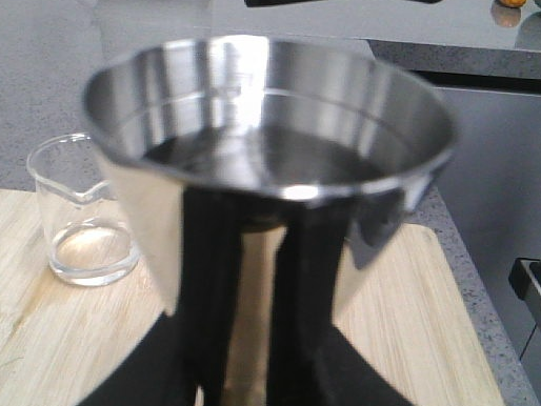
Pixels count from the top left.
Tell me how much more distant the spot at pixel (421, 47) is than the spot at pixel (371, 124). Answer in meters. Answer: 0.633 meters
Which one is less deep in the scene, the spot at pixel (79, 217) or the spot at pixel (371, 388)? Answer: the spot at pixel (371, 388)
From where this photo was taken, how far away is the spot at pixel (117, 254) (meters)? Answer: 0.268 meters
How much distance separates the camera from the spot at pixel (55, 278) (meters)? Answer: 0.252 meters
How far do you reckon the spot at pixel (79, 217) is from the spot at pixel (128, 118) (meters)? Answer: 0.195 meters
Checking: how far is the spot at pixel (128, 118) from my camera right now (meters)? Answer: 0.082 meters
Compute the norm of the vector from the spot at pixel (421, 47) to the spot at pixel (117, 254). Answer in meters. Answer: 0.595 meters
